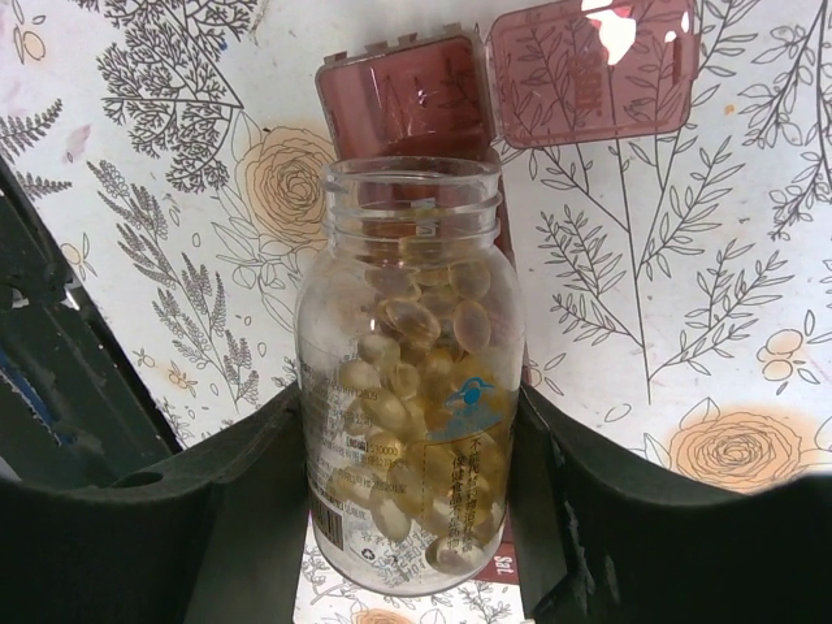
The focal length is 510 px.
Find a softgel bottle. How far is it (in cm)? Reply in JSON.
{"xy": [411, 334], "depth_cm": 9.7}
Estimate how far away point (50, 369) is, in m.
0.240
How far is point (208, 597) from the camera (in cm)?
6.9
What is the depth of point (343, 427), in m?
0.104
